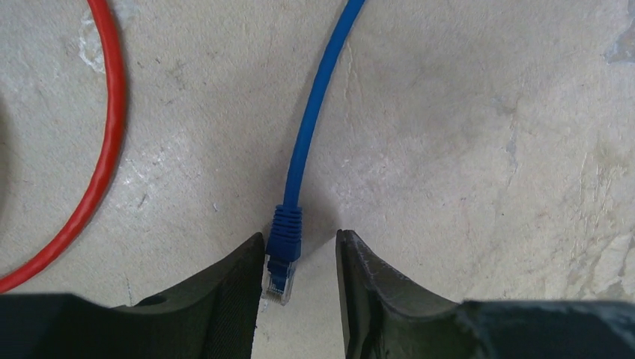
* **point (278, 310) depth (from camera):** 16.5 centimeters
* **estimated depth of point (46, 199):** 12.6 centimeters
* **closer: point (75, 28) or point (453, 287):** point (75, 28)
* **point (93, 238) depth value:** 13.4 centimeters
* **far object point (250, 253) vs point (578, 255):** point (578, 255)
* **point (453, 287) / point (250, 253) distance:** 12.7 centimeters
